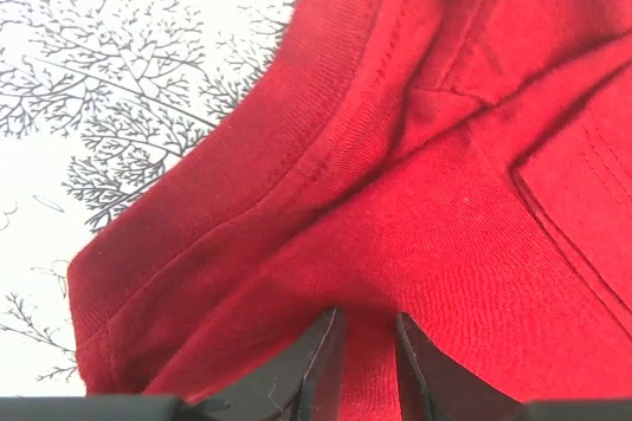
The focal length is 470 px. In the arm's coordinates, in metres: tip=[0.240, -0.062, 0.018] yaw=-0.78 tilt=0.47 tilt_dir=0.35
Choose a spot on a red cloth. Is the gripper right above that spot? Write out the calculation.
Red cloth: at (503, 160)
Spot straight below the gripper: (365, 321)
Error right in the picture ~ 0.036 m
Error up in the picture ~ 0.053 m
Picture right, in the arm's axes = (cos(yaw), sin(yaw)) = (cos(-0.78), sin(-0.78)) = (0.711, -0.703)
Picture up, in the arm's axes = (-sin(yaw), cos(yaw)) = (0.703, 0.711)
Move = error right * picture right + error up * picture up = 0.036 * (0.711, -0.703) + 0.053 * (0.703, 0.711) = (0.063, 0.012) m
Target = tip + move = (0.240, -0.062) + (0.063, 0.012) = (0.303, -0.050) m
Distance to move = sqrt(0.063**2 + 0.012**2) = 0.064 m
Lined up (within 0.02 m)? 0.064 >= 0.02, so no
